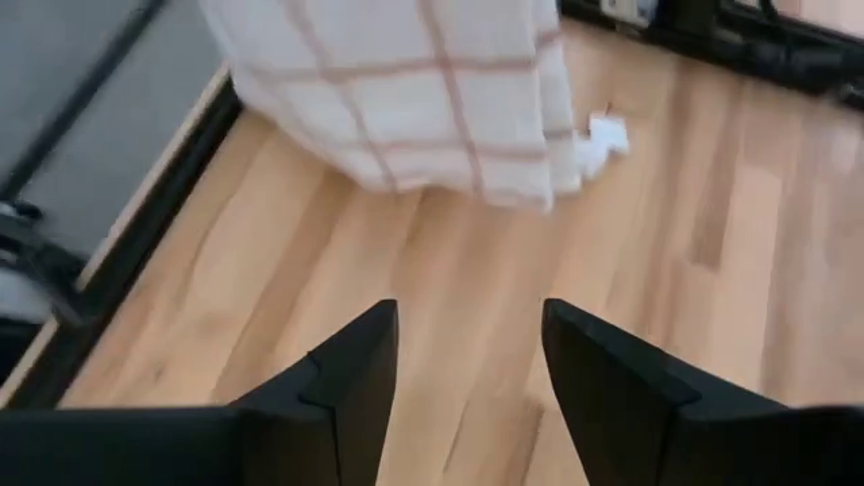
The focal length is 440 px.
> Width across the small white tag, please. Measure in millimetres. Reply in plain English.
33 millimeters wide.
